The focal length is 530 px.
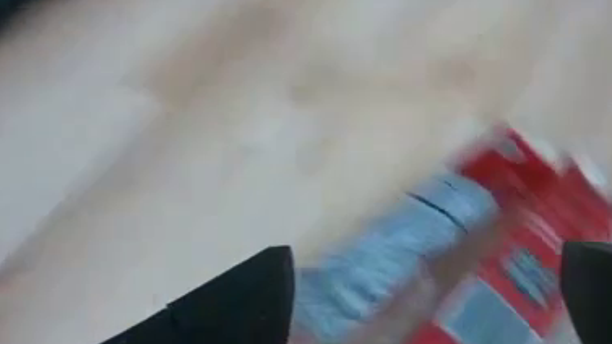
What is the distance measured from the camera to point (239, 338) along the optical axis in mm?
83

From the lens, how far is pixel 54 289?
0.27 meters

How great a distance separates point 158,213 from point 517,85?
0.747 ft

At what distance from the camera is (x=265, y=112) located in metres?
0.31

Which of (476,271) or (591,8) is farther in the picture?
(591,8)

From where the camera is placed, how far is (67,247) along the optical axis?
0.917 feet

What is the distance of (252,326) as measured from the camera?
88mm

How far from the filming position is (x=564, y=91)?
1.056ft

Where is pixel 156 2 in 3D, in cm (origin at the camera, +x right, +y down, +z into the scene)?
(-9.3, -10.8, 34.8)

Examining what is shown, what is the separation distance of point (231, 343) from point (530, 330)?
0.687 ft

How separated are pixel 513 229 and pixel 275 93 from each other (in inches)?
6.16

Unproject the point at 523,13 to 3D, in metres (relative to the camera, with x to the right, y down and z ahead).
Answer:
(0.155, -0.113, 0.357)

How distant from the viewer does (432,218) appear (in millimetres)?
273

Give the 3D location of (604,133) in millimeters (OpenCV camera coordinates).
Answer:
(186, -24, 306)

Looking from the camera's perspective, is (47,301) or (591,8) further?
(591,8)

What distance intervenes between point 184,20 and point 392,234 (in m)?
0.19

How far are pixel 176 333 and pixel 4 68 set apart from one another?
1.003 ft

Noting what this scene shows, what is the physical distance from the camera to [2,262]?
27.4cm

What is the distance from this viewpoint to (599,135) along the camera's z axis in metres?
0.30

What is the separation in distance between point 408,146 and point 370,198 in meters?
0.04
